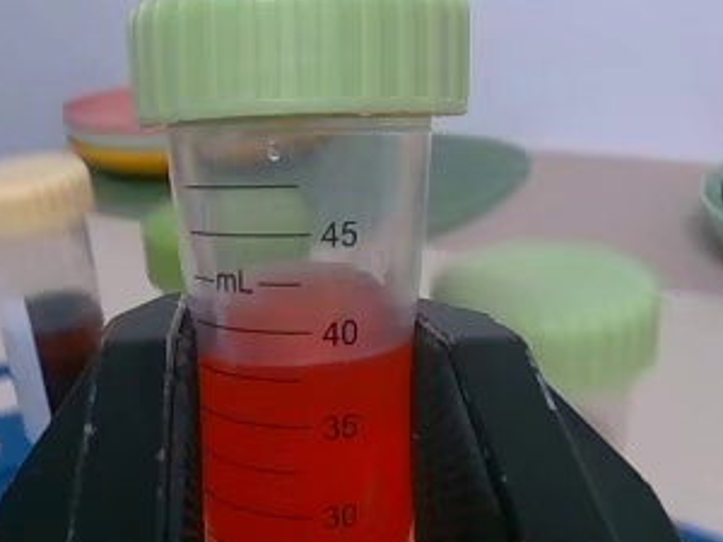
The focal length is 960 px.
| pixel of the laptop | Can't see any laptop |
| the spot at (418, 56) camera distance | 0.09 m |
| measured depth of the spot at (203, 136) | 0.09 m |
